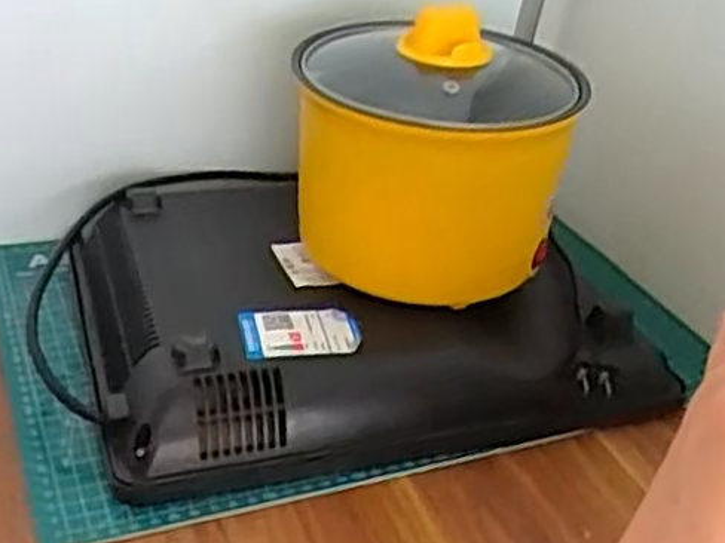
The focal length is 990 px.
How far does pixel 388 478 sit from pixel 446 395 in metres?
0.06

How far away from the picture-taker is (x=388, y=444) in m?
0.55

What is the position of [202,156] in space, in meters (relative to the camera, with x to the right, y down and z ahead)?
(-0.117, -0.084, 0.724)

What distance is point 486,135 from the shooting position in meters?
0.52

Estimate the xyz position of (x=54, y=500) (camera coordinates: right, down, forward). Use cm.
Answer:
(-15.7, 11.7, 50.5)

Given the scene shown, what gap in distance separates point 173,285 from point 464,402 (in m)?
0.21

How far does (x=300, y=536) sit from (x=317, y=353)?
98 millimetres

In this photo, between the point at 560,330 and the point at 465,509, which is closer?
the point at 465,509

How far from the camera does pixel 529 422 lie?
1.876 ft

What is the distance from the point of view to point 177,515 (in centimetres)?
50.2

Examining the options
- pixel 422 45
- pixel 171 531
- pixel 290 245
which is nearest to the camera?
pixel 171 531

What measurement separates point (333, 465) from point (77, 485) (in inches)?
5.27

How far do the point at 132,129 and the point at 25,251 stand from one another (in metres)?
0.12

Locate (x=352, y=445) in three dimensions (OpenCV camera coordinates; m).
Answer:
(-0.005, 0.096, 0.543)

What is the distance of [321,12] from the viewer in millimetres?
632

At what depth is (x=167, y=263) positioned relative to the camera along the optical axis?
644 millimetres

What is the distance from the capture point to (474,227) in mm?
560

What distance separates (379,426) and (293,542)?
0.08m

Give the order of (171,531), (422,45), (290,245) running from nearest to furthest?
(171,531)
(422,45)
(290,245)

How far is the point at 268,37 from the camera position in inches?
24.80

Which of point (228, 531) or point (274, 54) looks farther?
point (274, 54)

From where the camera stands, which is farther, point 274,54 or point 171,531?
point 274,54

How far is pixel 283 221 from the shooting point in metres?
0.64
